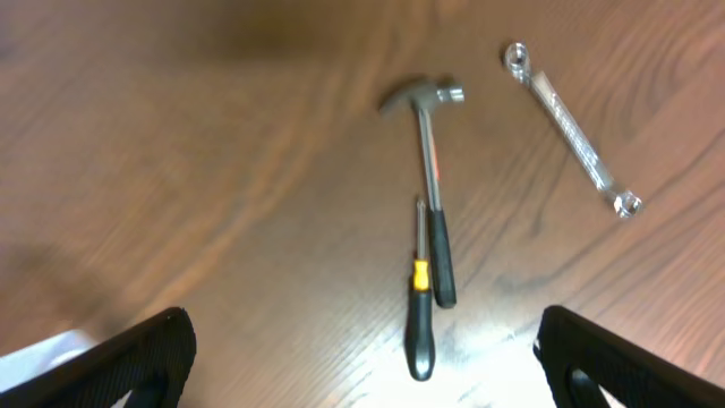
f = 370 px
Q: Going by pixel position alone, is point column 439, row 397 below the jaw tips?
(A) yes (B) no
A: A
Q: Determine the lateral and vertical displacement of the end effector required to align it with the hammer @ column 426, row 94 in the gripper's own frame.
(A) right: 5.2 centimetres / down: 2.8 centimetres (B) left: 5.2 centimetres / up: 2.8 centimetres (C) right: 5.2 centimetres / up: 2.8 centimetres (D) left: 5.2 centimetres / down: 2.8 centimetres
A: C
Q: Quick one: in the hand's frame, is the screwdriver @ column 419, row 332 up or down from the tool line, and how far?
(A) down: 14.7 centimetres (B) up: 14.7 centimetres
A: A
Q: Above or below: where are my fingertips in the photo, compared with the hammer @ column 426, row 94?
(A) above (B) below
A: B
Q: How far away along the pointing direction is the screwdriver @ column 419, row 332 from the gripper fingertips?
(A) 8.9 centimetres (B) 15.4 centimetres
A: B
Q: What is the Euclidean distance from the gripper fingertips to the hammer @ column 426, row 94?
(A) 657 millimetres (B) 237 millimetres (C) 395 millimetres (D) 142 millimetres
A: B
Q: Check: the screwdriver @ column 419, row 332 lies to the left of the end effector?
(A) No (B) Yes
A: A
